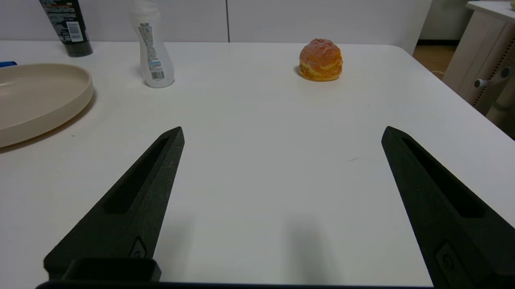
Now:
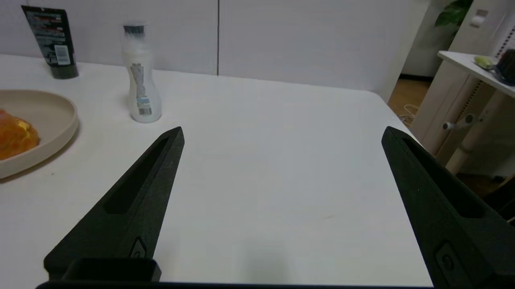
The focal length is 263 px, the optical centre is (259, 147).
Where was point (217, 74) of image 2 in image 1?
[227, 42]
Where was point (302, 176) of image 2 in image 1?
[322, 124]
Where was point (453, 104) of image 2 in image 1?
[485, 60]
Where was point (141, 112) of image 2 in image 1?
[153, 76]
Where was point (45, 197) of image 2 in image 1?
[66, 155]
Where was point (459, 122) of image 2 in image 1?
[493, 77]
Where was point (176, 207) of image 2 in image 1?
[193, 157]
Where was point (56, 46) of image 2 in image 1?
[68, 23]
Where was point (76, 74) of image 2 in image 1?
[90, 52]
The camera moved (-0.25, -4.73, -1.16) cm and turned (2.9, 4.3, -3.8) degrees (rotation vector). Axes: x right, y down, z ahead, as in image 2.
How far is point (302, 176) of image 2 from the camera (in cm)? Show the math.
In image 1: (322, 124)
Lens distortion: small
Corrected for the turn = (322, 124) rotated by (-2.9, -4.3, 3.8) degrees = (302, 141)
Shift in y = 141 - 176 = -35 px
Pixels from centre = 141 - 147 = -6 px
Depth = (focal length × move down - pixels from centre × move ahead) / shift = (263 × (-4.73) - (-6) × (-1.16)) / (-35) = (-1243.99 - 6.96) / (-35) = -1250.95 / (-35) = 35.7 cm
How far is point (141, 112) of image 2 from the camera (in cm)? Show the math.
In image 1: (153, 76)
Lens distortion: small
Corrected for the turn = (153, 76) rotated by (-2.9, -4.3, 3.8) degrees = (136, 80)
Shift in y = 80 - 112 = -32 px
Pixels from centre = 80 - 147 = -67 px
Depth = (focal length × move down - pixels from centre × move ahead) / shift = (263 × (-4.73) - (-67) × (-1.16)) / (-32) = (-1243.99 - 77.72) / (-32) = -1321.71 / (-32) = 41.3 cm
